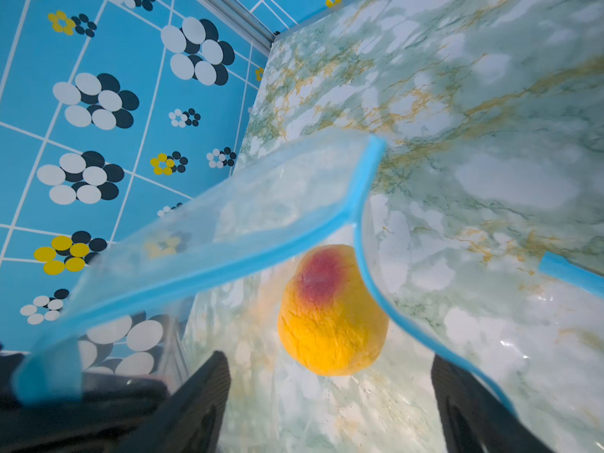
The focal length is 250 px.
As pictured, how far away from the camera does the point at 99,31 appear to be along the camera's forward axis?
1.583 feet

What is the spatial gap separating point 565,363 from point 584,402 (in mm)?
20

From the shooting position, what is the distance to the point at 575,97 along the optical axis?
17.2 centimetres

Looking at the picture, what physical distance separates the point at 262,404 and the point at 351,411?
15.5cm

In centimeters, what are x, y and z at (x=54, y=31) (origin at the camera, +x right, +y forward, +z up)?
(-41.1, 45.6, 30.4)

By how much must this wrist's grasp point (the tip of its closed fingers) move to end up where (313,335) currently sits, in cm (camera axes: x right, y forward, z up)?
(-0.2, 4.8, -0.8)

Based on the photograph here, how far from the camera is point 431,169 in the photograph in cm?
24.5

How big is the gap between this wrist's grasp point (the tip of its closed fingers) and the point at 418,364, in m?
0.168

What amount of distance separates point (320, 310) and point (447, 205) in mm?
163

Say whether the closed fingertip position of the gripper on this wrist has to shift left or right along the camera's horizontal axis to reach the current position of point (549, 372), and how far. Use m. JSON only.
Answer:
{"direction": "right", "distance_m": 0.156}

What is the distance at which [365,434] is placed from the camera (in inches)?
9.52

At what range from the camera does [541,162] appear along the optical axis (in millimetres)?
180

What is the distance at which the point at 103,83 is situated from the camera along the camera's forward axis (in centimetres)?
50.4

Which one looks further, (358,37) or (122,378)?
(358,37)

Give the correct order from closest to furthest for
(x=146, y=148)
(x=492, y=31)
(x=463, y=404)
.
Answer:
(x=463, y=404), (x=492, y=31), (x=146, y=148)

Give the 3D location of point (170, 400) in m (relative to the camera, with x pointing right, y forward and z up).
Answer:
(-0.034, 0.071, -0.043)

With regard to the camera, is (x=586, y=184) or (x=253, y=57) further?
(x=253, y=57)

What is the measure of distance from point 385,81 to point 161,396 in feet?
1.162

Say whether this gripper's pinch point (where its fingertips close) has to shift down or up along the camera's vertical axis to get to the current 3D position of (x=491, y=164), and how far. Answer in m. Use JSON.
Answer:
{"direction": "up", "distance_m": 0.099}

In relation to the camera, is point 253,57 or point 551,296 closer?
point 551,296

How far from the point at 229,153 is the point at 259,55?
24.0 centimetres

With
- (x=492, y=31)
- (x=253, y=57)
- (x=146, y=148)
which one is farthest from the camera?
(x=253, y=57)

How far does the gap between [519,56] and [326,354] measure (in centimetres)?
28.1

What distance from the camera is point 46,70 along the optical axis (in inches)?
18.21

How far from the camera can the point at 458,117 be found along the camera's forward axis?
0.235 metres

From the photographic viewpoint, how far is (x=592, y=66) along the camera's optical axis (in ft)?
0.551

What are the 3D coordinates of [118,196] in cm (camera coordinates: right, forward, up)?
(-37.6, 55.7, 6.0)
